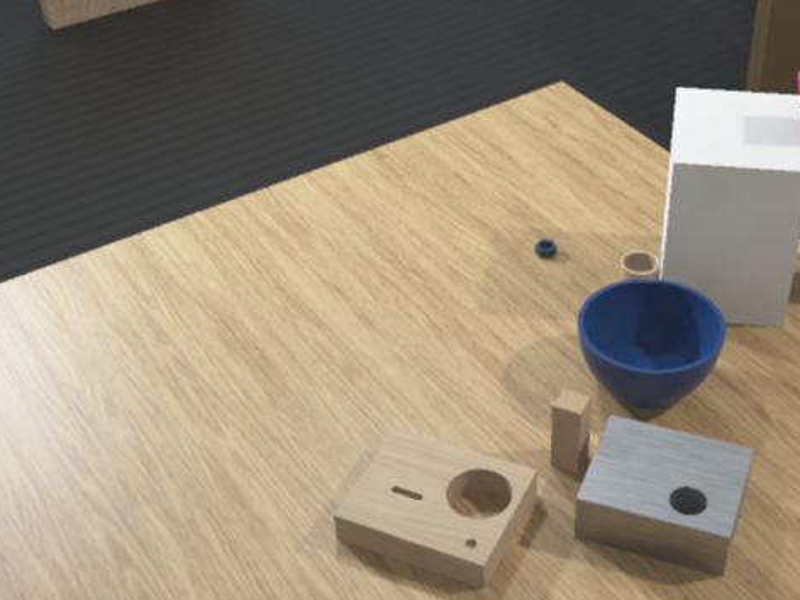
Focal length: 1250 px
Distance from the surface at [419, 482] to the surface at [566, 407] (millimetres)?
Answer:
110
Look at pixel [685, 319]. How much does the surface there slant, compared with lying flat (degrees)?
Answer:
72
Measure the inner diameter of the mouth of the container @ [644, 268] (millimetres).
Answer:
27
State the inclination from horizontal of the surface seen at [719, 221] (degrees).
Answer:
90
